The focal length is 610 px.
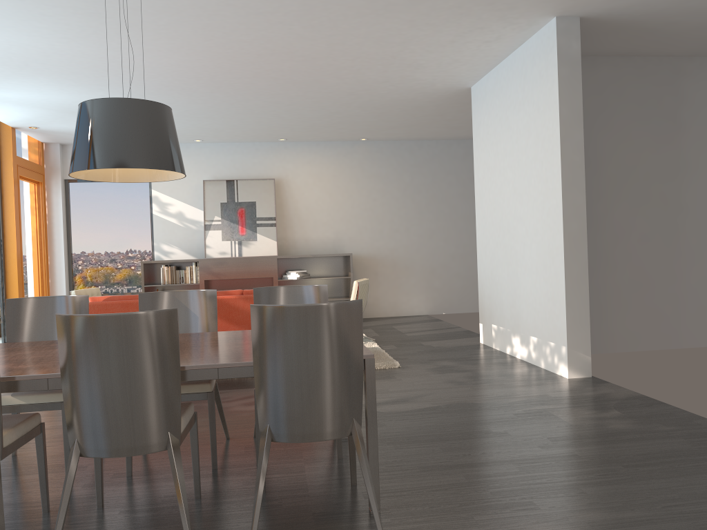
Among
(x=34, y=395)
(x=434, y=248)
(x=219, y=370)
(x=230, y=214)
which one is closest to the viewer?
(x=219, y=370)

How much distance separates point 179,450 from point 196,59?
460 centimetres

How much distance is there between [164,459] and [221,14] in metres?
3.46

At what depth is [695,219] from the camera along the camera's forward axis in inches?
261

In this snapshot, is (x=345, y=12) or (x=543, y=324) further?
(x=543, y=324)

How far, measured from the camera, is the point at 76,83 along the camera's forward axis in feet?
22.2

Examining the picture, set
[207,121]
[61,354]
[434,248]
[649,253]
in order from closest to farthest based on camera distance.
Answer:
[61,354], [649,253], [207,121], [434,248]

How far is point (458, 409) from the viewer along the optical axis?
4.44m

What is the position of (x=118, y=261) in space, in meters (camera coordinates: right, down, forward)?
(-3.99, 0.03, 10.39)

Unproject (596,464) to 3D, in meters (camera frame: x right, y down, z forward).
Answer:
(1.28, 1.08, 3.23)

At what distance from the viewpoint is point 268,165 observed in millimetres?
10643

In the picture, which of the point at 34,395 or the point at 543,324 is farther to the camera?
the point at 543,324

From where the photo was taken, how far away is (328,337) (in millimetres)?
2484

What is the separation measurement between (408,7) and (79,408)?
3.99m

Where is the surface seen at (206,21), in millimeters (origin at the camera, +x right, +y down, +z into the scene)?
(-1234, -1993, 5126)

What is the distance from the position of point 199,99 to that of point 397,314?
5.23 m

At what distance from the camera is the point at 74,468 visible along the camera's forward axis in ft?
8.02

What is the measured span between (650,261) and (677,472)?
3.96 meters

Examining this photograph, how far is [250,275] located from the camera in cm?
994

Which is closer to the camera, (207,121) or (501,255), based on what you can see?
(501,255)

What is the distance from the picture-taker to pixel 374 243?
10904 millimetres

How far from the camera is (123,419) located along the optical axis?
2.42 meters

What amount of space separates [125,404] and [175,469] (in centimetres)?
34
